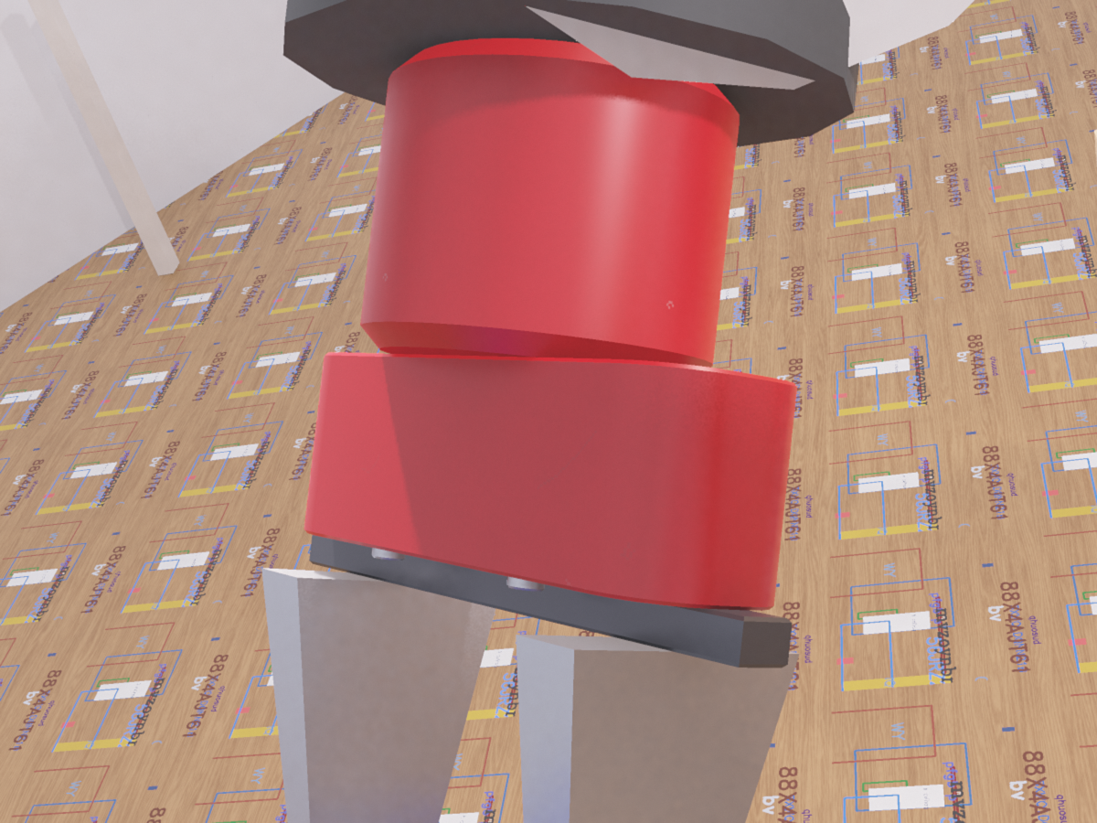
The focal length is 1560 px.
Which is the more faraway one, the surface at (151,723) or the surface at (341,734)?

the surface at (151,723)

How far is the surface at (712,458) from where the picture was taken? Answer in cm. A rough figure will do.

19 cm

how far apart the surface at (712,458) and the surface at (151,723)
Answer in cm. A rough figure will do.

210 cm

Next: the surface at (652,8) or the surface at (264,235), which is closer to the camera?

the surface at (652,8)

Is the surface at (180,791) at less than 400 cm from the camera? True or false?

true

